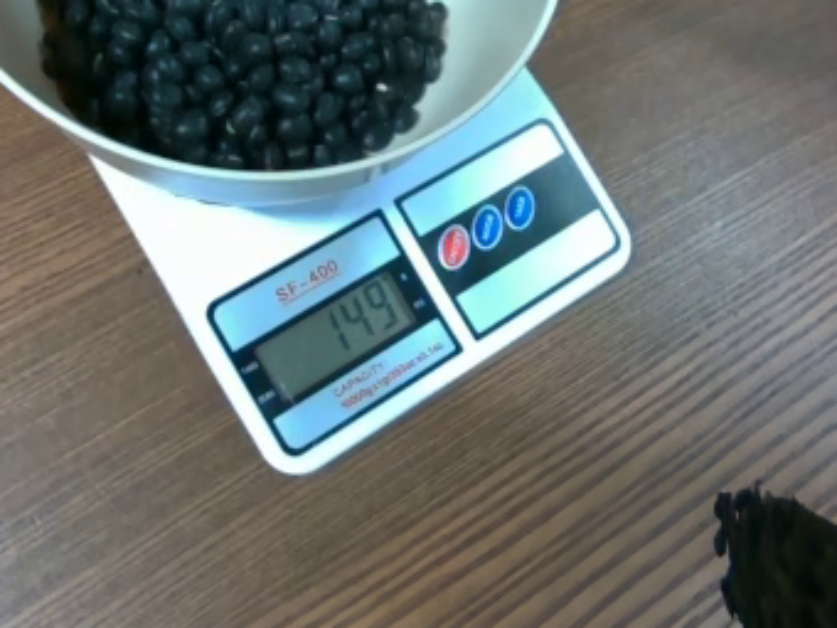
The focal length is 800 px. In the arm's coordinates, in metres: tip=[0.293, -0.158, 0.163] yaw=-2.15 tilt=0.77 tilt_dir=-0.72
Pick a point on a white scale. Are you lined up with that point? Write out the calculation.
White scale: pixel (397, 299)
Going straight down, the gripper lands at: (299, 509)
Error right in the image: about 0.030 m
Error up in the image: about 0.067 m
Image right, in the arm's axes = (cos(yaw), sin(yaw)) = (cos(-2.15), sin(-2.15)) = (-0.547, -0.837)
Image up, in the arm's axes = (-sin(yaw), cos(yaw)) = (0.837, -0.547)
Move = error right * image right + error up * image up = 0.030 * (-0.547, -0.837) + 0.067 * (0.837, -0.547) = (0.040, -0.062) m
Goal = tip + move = (0.293, -0.158) + (0.040, -0.062) = (0.333, -0.220) m
Distance to move = sqrt(0.040^2 + (-0.062)^2) = 0.074 m
Lined up (within 0.02 m)? 0.074 >= 0.02, so no
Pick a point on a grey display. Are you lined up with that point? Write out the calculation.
Grey display: pixel (353, 326)
Going straight down, the gripper lands at: (299, 509)
Error right in the image: about 0.015 m
Error up in the image: about 0.058 m
Image right, in the arm's axes = (cos(yaw), sin(yaw)) = (cos(-2.15), sin(-2.15)) = (-0.547, -0.837)
Image up, in the arm's axes = (-sin(yaw), cos(yaw)) = (0.837, -0.547)
Move = error right * image right + error up * image up = 0.015 * (-0.547, -0.837) + 0.058 * (0.837, -0.547) = (0.040, -0.044) m
Goal = tip + move = (0.293, -0.158) + (0.040, -0.044) = (0.333, -0.202) m
Distance to move = sqrt(0.040^2 + (-0.044)^2) = 0.059 m
Lined up (within 0.02 m)? 0.059 >= 0.02, so no
